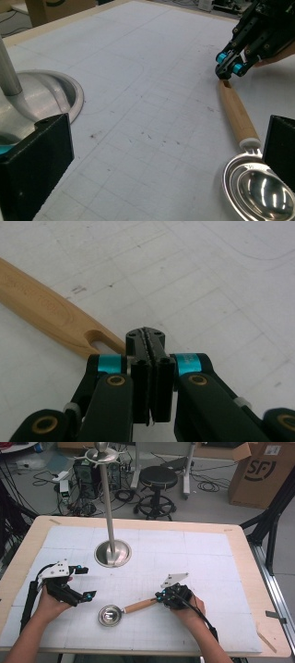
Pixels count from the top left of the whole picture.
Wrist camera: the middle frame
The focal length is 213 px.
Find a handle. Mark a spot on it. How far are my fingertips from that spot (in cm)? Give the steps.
Where the fingertips would meet: pixel (137, 350), depth ≈ 11.2 cm
Handle: pixel (26, 298), depth ≈ 11.3 cm
Forward = object depth - fingertip depth = 11.3 - 11.2 = 0.1 cm
Right of the fingertips ≈ -5.9 cm
Down from the fingertips ≈ -2.8 cm
Total distance = √(forward² + right² + down²) = √(0.1² + (-5.9)² + (-2.8)²) = 6.5 cm
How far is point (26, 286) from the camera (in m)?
0.12
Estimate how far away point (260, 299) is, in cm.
13.6
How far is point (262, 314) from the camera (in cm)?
13.1
